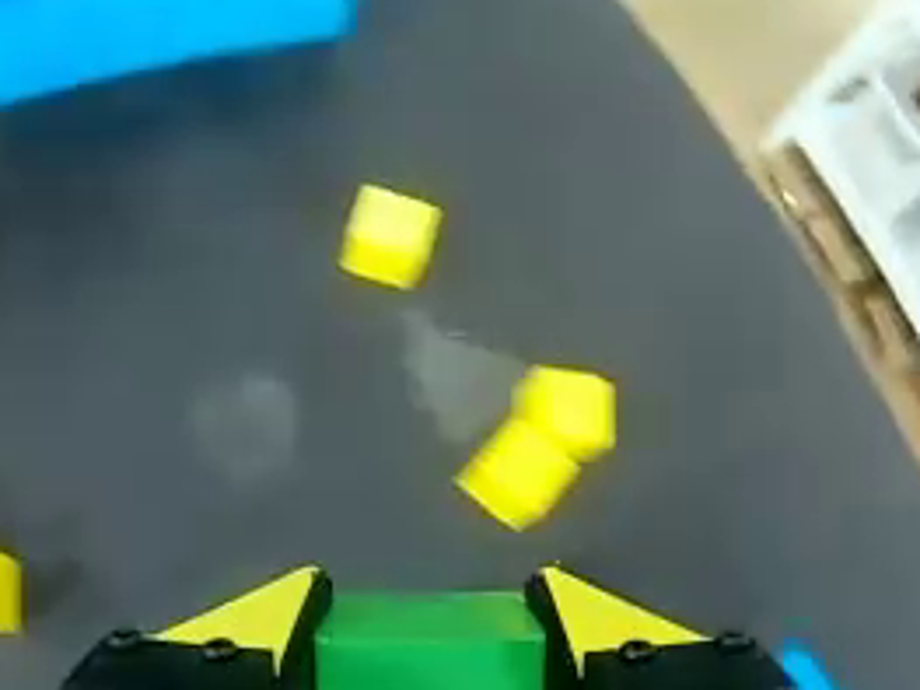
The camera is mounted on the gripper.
Operator: Reading the image line by line, starting at the top like a page of text, which of the green cube at (428, 677) or the yellow cube at (390, 229) comes later?
Robot: The green cube.
Operator: In a re-render with exponential distance fog, which would show weaker contrast, the yellow cube at (390, 229) or the green cube at (428, 677)?
Robot: The yellow cube.
